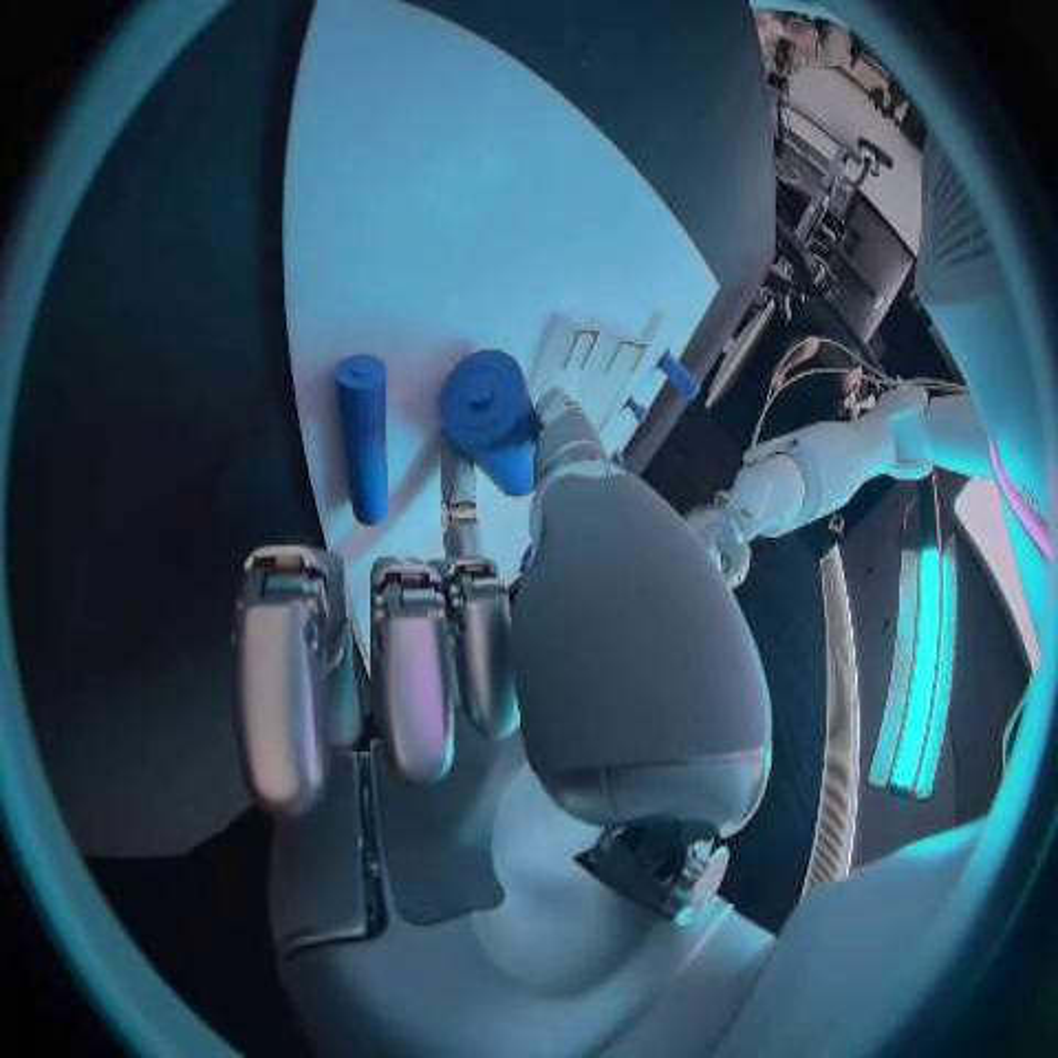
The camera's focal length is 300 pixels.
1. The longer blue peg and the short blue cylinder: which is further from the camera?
the short blue cylinder
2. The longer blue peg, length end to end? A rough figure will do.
5 cm
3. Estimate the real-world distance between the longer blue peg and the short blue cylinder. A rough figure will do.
5 cm
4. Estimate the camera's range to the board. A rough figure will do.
7 cm
